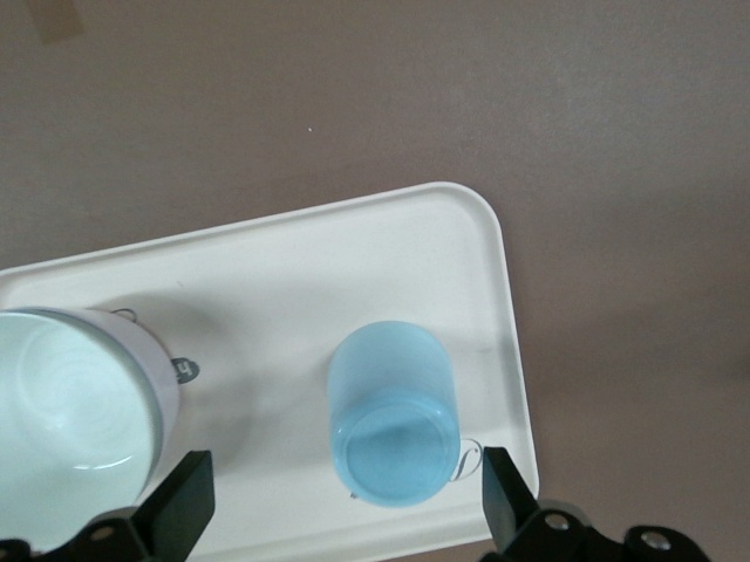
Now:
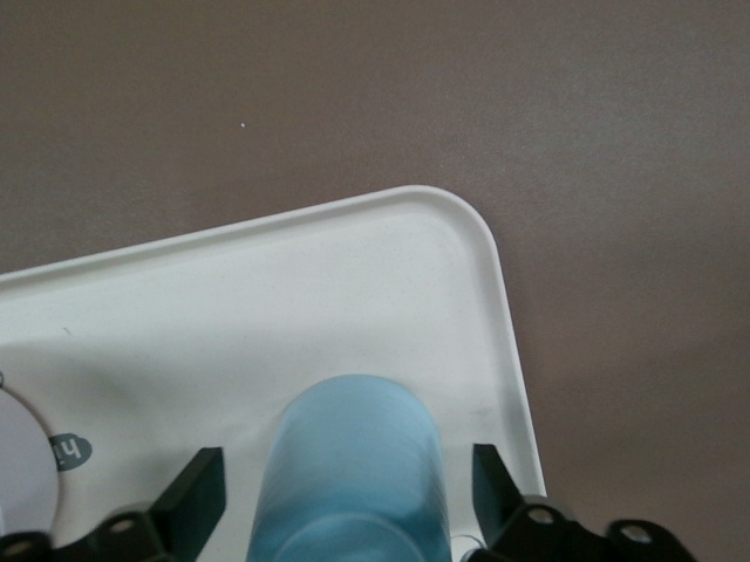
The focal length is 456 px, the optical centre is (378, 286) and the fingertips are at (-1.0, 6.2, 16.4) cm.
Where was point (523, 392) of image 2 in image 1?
[515, 338]
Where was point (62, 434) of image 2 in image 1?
[178, 358]
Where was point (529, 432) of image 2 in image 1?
[518, 367]
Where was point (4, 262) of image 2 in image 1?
[134, 234]
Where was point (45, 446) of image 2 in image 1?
[168, 366]
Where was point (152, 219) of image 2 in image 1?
[243, 202]
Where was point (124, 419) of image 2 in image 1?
[222, 349]
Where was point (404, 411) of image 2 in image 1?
[428, 347]
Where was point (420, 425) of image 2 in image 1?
[439, 357]
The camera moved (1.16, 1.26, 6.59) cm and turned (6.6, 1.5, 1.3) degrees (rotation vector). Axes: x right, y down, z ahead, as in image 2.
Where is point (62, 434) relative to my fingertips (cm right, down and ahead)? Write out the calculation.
In image 1: (178, 358)
Lens distortion: small
Without the rotation = (178, 358) rotated by (-6.6, -1.5, -1.3) degrees = (160, 419)
Disparity in x = 160 - 62 = 98 px
Pixels from centre = 160 - 378 = -218 px
Depth = (focal length · move right - pixels from centre · move ahead) / disparity = (456 · 1.16 - (-218) · 6.59) / 98 = (528.96 - (-1436.62)) / 98 = 1965.58 / 98 = 20.1 cm
Right of the camera ≈ -14.1 cm
Down from the camera ≈ 6.7 cm
Offset = (right, down, depth) - fingertips = (-14.1, 6.7, 20.1) - (-1.0, 6.2, 16.4) = (-13.1, 0.5, 3.7) cm
Between the fingers? no
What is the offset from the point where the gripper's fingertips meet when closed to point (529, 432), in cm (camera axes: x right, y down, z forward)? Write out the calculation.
In image 1: (518, 367)
Lens distortion: small
Without the rotation = (518, 367) rotated by (-6.6, -1.5, -1.3) degrees = (511, 419)
Disparity in x = 511 - 529 = -18 px
Pixels from centre = 511 - 378 = 133 px
Depth = (focal length · move right - pixels from centre · move ahead) / disparity = (456 · 1.16 - 133 · 6.59) / (-18) = (528.96 - 876.47) / (-18) = -347.51 / (-18) = 19.3 cm
Right of the camera = (x - centre x) · depth / focal length = (529 - 378) · 19.3 / 456 = 6.4 cm
Down from the camera = (y - centre y) · depth / focal length = (432 - 286) · 19.3 / 456 = 6.2 cm
Offset = (right, down, depth) - fingertips = (6.4, 6.2, 19.3) - (-1.0, 6.2, 16.4) = (7.4, 0.0, 2.9) cm
Between the fingers? no
